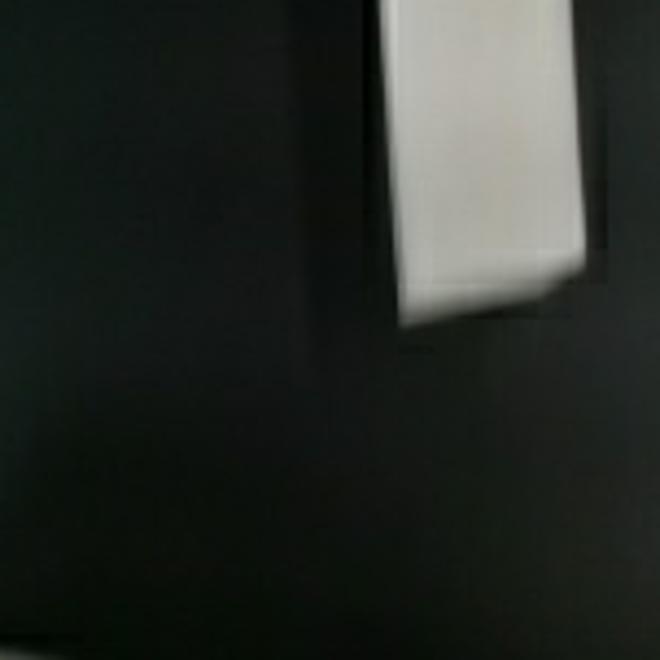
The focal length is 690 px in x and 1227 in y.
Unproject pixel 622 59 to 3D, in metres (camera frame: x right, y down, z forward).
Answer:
(0.060, -0.031, 0.140)

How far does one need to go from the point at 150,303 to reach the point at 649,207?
0.10 metres

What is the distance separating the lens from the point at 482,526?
0.14 meters

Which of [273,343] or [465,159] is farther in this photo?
[273,343]

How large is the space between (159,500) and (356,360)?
0.04m

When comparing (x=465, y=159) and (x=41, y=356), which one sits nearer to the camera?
(x=465, y=159)

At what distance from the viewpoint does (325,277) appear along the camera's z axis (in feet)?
0.47

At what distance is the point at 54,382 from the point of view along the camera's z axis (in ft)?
0.48

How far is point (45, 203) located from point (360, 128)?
0.07m

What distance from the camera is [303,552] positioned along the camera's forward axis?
14.2 centimetres

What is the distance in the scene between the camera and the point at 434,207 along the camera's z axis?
11.3 centimetres

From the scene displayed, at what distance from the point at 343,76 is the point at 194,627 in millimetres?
71

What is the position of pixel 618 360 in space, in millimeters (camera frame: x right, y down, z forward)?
(59, 4, 139)

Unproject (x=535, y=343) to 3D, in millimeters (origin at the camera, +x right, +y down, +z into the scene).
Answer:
(42, 1, 140)

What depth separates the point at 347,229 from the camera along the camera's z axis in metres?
0.14

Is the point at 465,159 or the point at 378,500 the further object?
the point at 378,500

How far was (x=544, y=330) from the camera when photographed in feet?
0.46

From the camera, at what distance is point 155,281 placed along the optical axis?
14.5 centimetres

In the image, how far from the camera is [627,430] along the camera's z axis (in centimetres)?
13.8

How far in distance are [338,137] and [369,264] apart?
0.053ft
